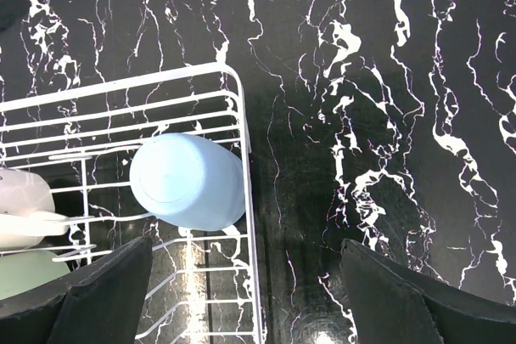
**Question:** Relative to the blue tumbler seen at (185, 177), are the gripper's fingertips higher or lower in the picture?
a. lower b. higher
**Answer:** a. lower

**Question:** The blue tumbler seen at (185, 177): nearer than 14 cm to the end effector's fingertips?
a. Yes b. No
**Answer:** a. Yes

